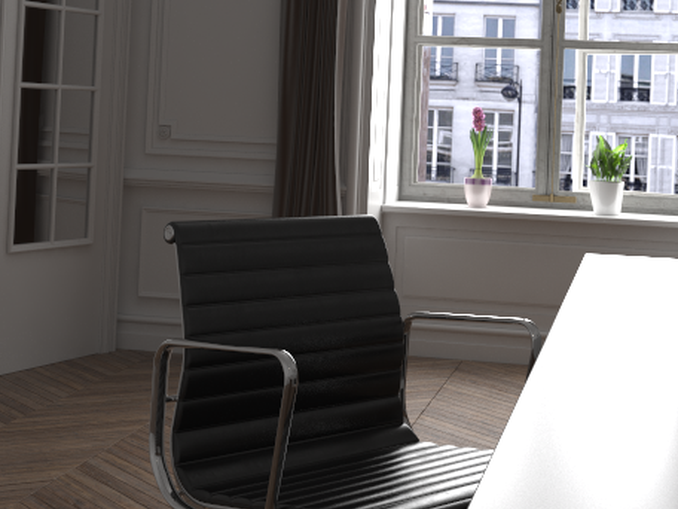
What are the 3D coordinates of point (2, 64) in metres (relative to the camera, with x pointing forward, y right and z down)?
(5.25, -1.34, -0.76)

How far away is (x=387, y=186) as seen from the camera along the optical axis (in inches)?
243

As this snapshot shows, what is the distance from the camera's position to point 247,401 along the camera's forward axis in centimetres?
230

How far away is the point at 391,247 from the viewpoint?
20.3ft

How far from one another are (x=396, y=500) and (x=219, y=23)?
13.8 feet

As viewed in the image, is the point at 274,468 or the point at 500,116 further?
the point at 500,116

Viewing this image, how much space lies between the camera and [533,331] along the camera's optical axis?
2.32 metres

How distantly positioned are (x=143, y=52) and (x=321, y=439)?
154 inches

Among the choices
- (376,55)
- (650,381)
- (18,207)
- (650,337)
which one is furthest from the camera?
(376,55)

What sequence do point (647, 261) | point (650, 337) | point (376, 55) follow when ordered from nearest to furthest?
1. point (650, 337)
2. point (647, 261)
3. point (376, 55)

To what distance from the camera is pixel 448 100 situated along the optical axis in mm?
9178

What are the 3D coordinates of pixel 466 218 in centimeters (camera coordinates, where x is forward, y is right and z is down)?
(609, 59, -17)

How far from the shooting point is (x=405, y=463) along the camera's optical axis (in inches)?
90.6

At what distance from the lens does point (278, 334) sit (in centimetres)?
233

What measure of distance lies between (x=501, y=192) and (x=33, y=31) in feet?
7.66

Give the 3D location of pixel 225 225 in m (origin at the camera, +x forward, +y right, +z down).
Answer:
(2.31, -0.20, -0.05)

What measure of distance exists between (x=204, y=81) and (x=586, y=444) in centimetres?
460

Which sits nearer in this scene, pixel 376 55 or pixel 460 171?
pixel 376 55

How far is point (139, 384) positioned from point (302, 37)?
1.62m

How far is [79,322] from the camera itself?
19.2ft

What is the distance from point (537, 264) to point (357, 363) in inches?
145

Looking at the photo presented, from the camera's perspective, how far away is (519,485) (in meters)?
1.37

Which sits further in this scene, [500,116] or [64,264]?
[500,116]
